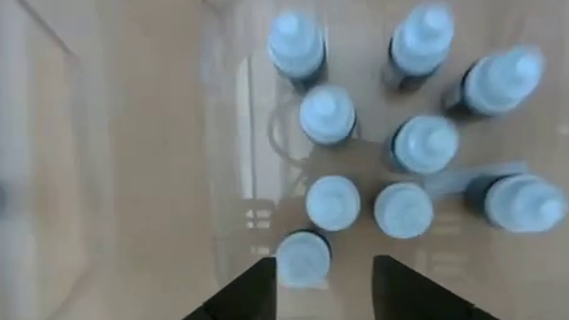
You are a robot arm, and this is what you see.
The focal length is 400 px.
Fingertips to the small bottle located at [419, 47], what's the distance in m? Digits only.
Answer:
0.070
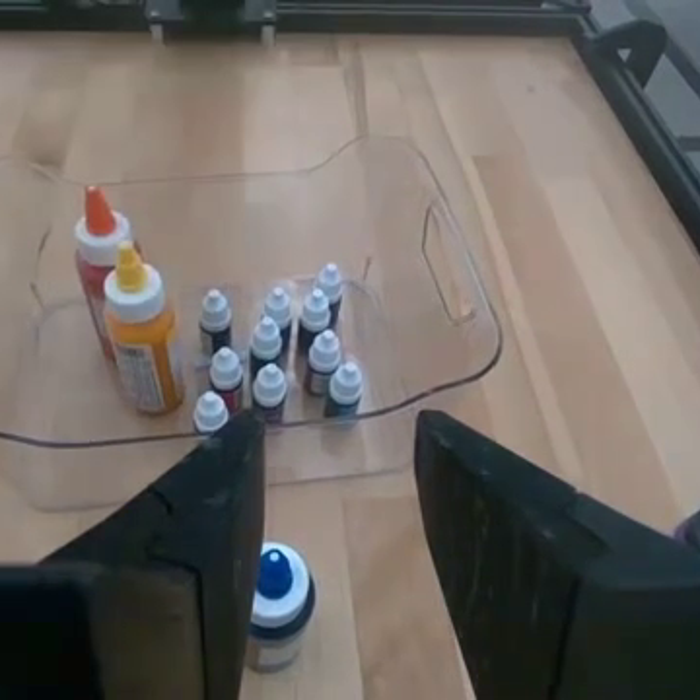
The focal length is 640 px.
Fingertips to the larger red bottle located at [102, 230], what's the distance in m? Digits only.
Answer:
0.242
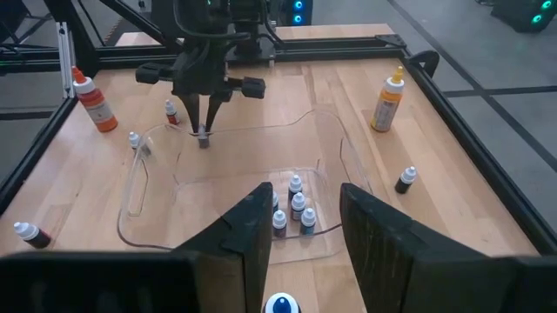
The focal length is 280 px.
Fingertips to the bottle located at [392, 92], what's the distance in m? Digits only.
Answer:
0.403
